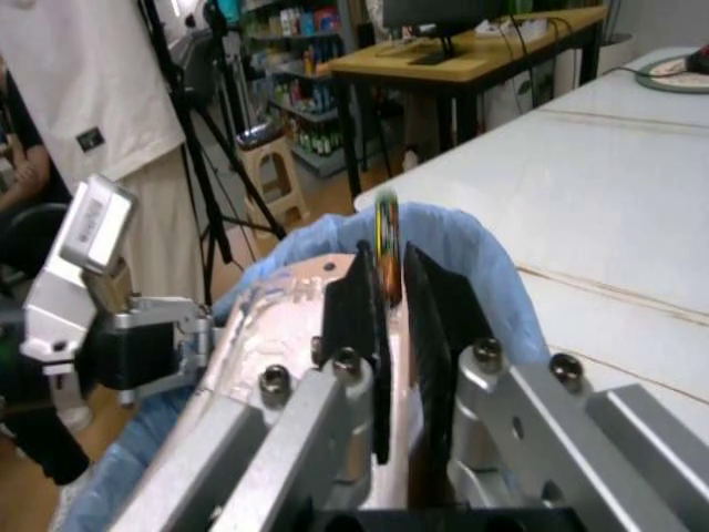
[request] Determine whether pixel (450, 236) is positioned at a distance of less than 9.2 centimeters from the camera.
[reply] No.
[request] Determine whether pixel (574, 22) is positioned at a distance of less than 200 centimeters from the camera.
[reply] Yes.
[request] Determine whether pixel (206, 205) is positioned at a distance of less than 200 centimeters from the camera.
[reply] Yes.
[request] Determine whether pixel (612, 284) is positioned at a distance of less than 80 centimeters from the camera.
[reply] Yes.
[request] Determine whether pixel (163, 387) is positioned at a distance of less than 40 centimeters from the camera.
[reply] Yes.
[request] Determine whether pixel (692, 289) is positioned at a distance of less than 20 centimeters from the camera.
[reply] No.
